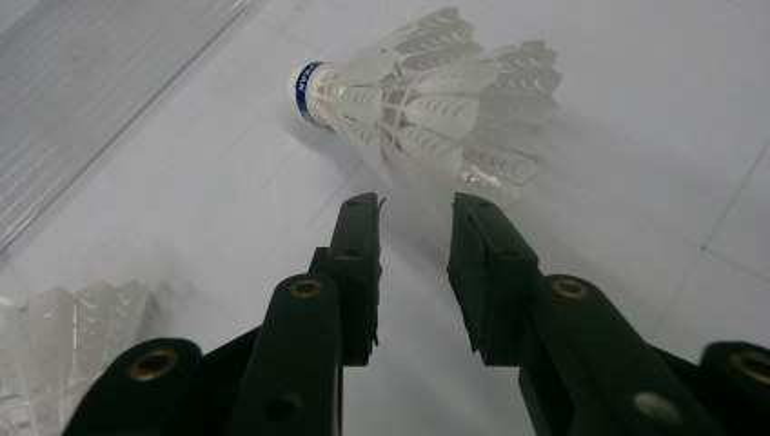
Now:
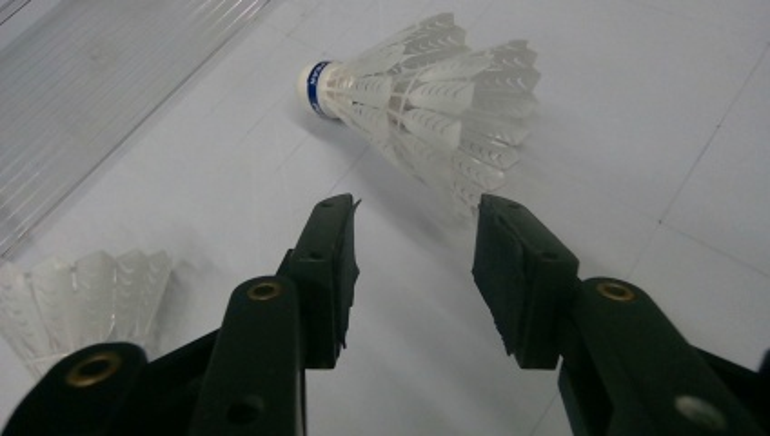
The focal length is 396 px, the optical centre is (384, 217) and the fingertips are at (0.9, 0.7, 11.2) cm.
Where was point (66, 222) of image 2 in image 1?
[44, 239]
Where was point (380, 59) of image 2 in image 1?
[373, 62]
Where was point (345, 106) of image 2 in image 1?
[336, 115]
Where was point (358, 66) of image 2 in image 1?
[349, 71]
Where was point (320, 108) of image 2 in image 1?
[310, 115]
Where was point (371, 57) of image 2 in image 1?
[364, 60]
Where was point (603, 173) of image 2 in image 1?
[636, 189]
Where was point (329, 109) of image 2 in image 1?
[320, 117]
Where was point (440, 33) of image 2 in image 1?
[443, 29]
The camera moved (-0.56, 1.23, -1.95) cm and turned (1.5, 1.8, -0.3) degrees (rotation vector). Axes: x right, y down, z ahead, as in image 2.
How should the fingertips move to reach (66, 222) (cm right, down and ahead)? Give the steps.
Same point in image 1: (44, 239)
Lens distortion: small
With the camera's turn undone = (44, 239) rotated by (-1.5, -1.8, 0.3) degrees = (21, 248)
Shift in x = 21 - 66 = -45 px
Pixels from centre = 21 - 384 = -363 px
Depth = (focal length * move right - pixels from centre * move ahead) / shift = (396 * (-0.56) - (-363) * (-1.95)) / (-45) = (-221.76 - 707.85) / (-45) = -929.61 / (-45) = 20.7 cm
Right of the camera ≈ -16.8 cm
Down from the camera ≈ 0.3 cm
From the fingertips = (right, down, depth) - fingertips = (-16.8, 0.3, 20.7) - (0.9, 0.7, 11.2) = (-17.7, -0.4, 9.5) cm
Is that point where the fingertips would close? no
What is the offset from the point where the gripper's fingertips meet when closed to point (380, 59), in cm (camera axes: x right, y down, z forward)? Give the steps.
Same point in image 1: (373, 62)
Lens distortion: small
With the camera's turn undone = (373, 62) rotated by (-1.5, -1.8, 0.3) degrees = (361, 74)
Shift in x = 361 - 380 = -19 px
Pixels from centre = 361 - 384 = -23 px
Depth = (focal length * move right - pixels from centre * move ahead) / shift = (396 * (-0.56) - (-23) * (-1.95)) / (-19) = (-221.76 - 44.85) / (-19) = -266.61 / (-19) = 14.0 cm
Right of the camera = (x - centre x) * depth / focal length = (380 - 384) * 14.0 / 396 = -0.1 cm
Down from the camera = (y - centre y) * depth / focal length = (59 - 217) * 14.0 / 396 = -5.6 cm
From the fingertips = (right, down, depth) - fingertips = (-0.1, -5.6, 14.0) - (0.9, 0.7, 11.2) = (-1.0, -6.3, 2.8) cm
Is that point where the fingertips would close? no
